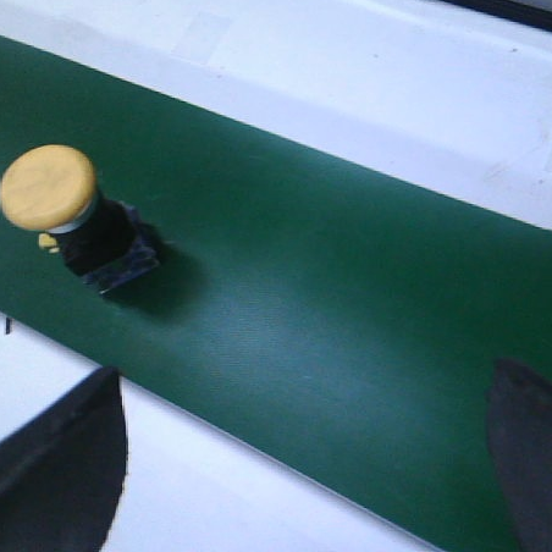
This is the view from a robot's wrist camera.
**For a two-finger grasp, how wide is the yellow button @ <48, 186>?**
My estimate is 4 cm.

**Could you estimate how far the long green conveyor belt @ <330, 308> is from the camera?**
28 cm from the camera.

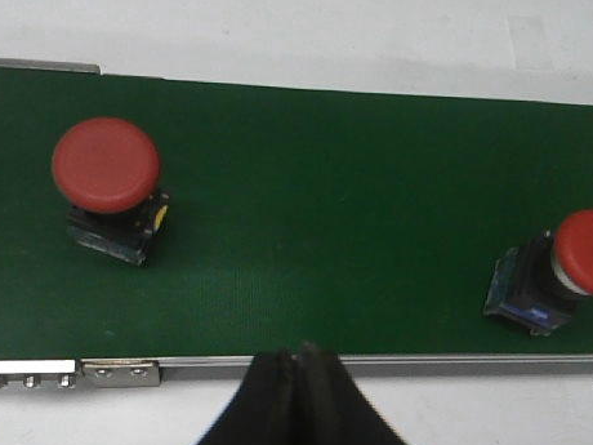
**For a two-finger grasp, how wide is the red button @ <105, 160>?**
My estimate is 4 cm.

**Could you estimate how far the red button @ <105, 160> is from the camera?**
24 cm from the camera.

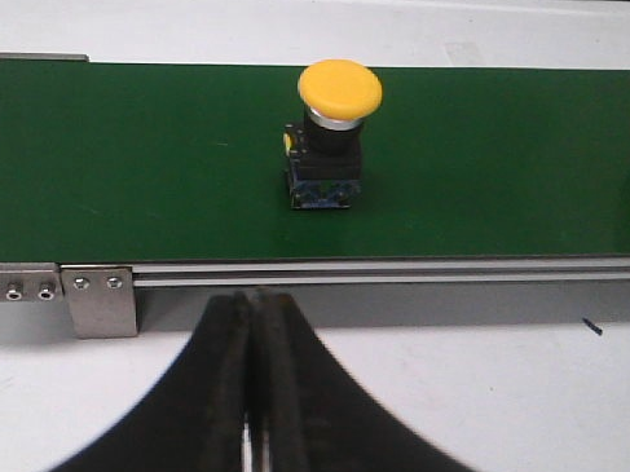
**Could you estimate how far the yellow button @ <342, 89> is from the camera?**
29 cm from the camera.

